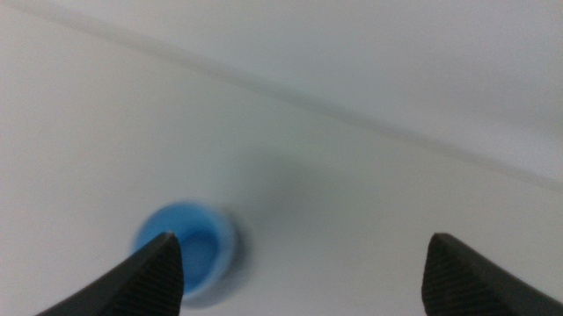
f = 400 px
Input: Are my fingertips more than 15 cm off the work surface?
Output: yes
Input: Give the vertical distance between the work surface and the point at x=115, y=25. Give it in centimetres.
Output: 4.2 cm
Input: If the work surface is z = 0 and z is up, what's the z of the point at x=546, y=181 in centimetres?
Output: 0.0 cm
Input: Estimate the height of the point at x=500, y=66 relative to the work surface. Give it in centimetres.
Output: 13.7 cm
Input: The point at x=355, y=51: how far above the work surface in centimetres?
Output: 11.1 cm
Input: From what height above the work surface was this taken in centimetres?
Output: 38.0 cm
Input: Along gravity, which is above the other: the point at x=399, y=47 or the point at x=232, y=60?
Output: the point at x=399, y=47
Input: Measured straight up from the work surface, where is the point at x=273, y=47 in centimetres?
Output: 8.6 cm
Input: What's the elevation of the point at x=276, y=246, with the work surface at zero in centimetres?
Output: 0.0 cm
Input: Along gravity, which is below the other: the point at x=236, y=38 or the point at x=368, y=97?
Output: the point at x=368, y=97
